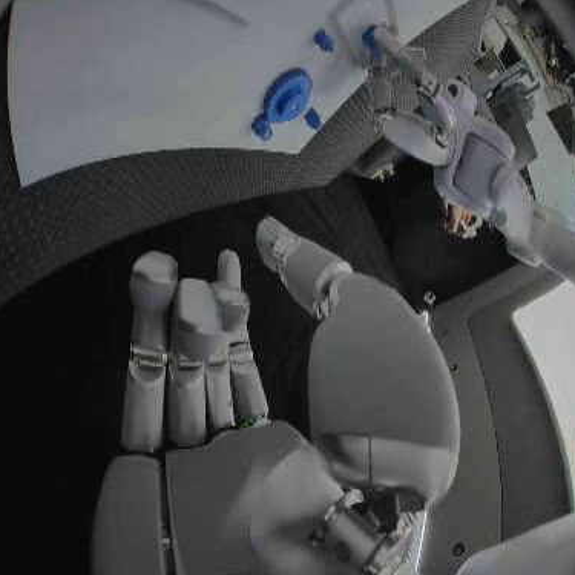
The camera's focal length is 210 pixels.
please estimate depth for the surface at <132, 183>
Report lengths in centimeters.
Estimated at 15.3 centimeters.
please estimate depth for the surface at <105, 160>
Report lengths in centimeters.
The surface at <105, 160> sits about 11.0 centimeters away.
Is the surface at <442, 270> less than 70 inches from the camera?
no
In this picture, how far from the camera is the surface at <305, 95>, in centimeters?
Maybe 19.5 centimeters.
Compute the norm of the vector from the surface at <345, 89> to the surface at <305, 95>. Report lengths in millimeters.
Somewhere around 118 millimeters.
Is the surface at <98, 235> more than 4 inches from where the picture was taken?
yes
